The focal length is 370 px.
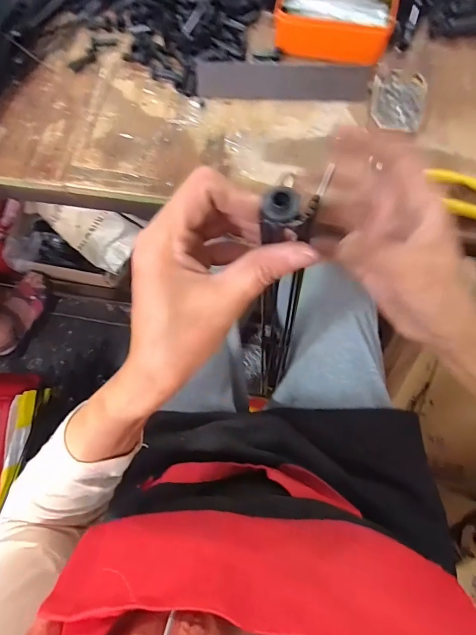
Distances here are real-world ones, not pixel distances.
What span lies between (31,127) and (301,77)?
1.181ft

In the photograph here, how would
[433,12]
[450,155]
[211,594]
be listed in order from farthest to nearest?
[433,12], [450,155], [211,594]

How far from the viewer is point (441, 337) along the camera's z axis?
240 millimetres

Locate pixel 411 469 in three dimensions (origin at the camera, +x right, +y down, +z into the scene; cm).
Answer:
(19.6, 17.2, 42.5)

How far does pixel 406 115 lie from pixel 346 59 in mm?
110

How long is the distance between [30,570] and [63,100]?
1.719ft

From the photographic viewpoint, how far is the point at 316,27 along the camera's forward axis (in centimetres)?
45.1

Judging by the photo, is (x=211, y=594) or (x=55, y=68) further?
(x=55, y=68)

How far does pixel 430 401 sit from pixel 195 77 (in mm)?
899

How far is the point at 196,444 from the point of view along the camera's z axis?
1.411 ft

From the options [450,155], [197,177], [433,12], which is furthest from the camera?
[433,12]

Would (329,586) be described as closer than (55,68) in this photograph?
Yes

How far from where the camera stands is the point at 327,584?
0.21 meters

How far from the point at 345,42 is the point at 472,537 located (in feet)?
2.71

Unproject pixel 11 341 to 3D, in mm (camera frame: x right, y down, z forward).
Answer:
(-572, 60, 908)

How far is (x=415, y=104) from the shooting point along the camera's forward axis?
0.44 meters

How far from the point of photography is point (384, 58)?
0.48 metres

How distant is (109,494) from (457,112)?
578 mm

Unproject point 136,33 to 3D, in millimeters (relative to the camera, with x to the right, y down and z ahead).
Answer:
(-140, -390, 488)

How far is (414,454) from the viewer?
43.0cm

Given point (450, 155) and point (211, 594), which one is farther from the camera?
point (450, 155)

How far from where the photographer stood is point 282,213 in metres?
0.17

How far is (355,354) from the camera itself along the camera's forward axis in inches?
18.46
